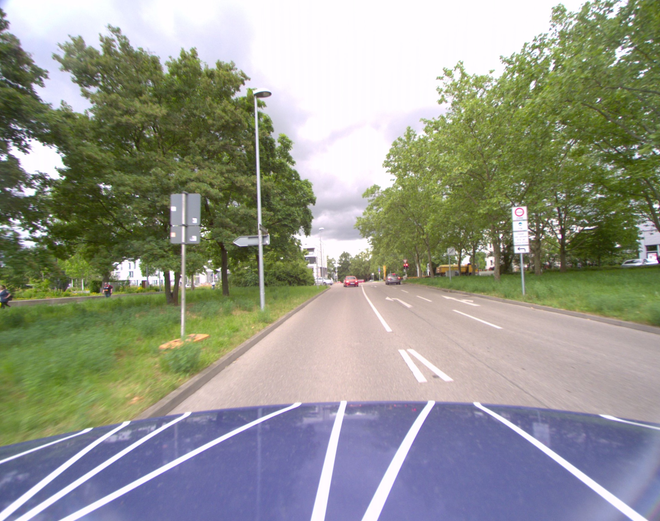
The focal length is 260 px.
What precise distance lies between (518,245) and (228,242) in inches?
473

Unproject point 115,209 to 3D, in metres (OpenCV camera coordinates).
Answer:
(-7.60, -1.78, 9.77)

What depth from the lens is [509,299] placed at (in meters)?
10.7

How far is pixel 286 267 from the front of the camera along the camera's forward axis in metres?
30.4

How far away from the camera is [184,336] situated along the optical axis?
239 inches

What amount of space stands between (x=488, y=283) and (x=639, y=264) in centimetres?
2763

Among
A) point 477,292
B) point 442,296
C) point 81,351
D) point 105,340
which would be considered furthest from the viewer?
point 442,296

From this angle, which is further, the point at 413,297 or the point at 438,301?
the point at 413,297

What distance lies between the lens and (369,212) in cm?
3588

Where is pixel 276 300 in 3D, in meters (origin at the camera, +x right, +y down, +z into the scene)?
(-2.83, 2.19, 14.06)

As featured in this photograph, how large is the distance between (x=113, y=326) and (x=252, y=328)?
3.86 m

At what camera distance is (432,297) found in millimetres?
14644

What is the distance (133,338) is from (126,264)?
4960 mm

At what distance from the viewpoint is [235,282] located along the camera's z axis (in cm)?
3620

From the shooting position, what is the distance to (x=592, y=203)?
28080 millimetres

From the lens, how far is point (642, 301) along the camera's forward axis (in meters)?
7.45

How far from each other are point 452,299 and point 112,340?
13602 mm

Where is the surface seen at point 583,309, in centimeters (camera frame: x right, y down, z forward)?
(779, 151, 749)

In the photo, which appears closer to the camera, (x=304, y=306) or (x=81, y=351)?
(x=81, y=351)

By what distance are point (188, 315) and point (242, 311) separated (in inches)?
80.0

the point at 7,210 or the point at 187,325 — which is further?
the point at 7,210

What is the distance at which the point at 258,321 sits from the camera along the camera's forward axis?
23.7ft

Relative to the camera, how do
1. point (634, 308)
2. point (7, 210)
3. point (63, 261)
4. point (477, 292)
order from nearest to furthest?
point (634, 308) < point (7, 210) < point (63, 261) < point (477, 292)
